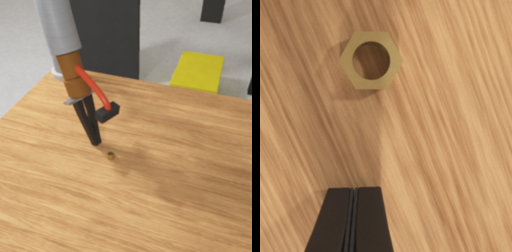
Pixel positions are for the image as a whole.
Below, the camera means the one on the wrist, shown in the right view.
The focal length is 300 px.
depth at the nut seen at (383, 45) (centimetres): 10
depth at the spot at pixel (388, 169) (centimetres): 12
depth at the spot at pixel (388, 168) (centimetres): 12
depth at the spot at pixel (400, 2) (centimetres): 11
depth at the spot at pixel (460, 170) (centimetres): 12
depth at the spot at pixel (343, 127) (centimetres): 12
